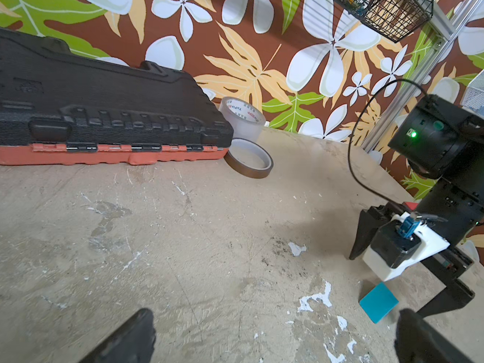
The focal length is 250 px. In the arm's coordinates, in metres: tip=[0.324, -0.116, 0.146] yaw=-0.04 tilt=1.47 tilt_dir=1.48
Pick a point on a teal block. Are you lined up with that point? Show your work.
Teal block: pixel (377, 303)
Going straight down, the gripper lands: below the picture
Gap right in the picture ≈ 0.205 m
Gap up in the picture ≈ 0.133 m
Picture right, in the arm's axes = (cos(yaw), sin(yaw)) = (cos(-0.04), sin(-0.04)) = (0.999, -0.040)
Picture up, in the arm's axes = (-sin(yaw), cos(yaw)) = (0.040, 0.999)
Move = gap right × picture right + gap up × picture up = 0.205 × (0.999, -0.040) + 0.133 × (0.040, 0.999) = (0.210, 0.125) m
Target = tip + move = (0.324, -0.116) + (0.210, 0.125) = (0.534, 0.009) m
Length of the move = √(0.210² + 0.125²) = 0.244 m
Lined up (within 0.02 m)? 0.244 ≥ 0.02, so no
